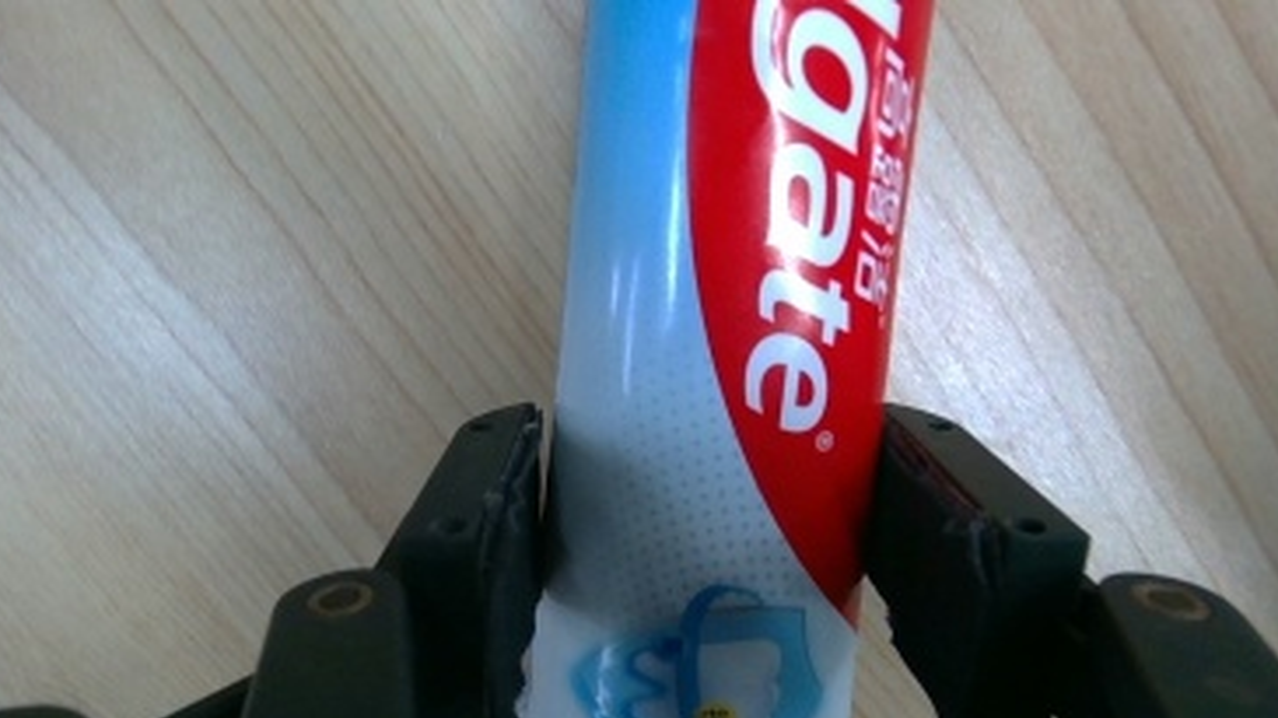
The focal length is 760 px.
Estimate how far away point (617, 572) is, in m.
0.081
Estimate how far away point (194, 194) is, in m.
0.110
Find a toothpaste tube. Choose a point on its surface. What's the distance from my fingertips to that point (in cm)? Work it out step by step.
Where the fingertips would meet: at (696, 464), depth ≈ 11.2 cm
Toothpaste tube: at (754, 96), depth ≈ 7.3 cm
Forward = object depth − fingertip depth = 7.3 − 11.2 = -3.9 cm
Right of the fingertips ≈ 0.3 cm
Down from the fingertips ≈ -3.7 cm
Total distance = √(forward² + right² + down²) = √((-3.9)² + 0.3² + (-3.7)²) = 5.4 cm
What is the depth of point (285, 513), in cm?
11.9
